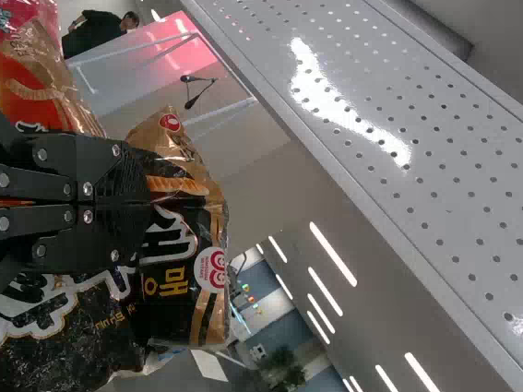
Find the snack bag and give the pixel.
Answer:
(175, 304)

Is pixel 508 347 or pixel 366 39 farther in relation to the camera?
pixel 366 39

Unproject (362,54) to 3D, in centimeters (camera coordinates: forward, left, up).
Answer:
(37.5, -10.4, 14.8)

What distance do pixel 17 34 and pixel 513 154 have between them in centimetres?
44.3

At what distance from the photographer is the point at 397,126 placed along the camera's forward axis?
322mm

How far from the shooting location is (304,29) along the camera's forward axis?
401 millimetres

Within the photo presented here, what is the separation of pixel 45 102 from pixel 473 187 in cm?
35.1

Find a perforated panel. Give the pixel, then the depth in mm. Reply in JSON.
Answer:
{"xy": [388, 84], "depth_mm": 350}

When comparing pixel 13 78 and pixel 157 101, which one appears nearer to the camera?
pixel 13 78

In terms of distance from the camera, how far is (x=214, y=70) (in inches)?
72.73

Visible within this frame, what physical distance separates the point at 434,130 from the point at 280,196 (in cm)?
151.3

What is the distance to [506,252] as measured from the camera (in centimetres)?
25.6

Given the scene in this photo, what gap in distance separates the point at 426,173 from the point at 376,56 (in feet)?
0.481

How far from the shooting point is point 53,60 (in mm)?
321

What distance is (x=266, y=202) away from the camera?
5.925 feet

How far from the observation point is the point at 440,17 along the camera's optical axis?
177.2cm

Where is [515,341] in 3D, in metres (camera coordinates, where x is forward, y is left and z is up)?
(0.226, -0.164, -0.094)

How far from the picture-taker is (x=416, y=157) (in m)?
0.304
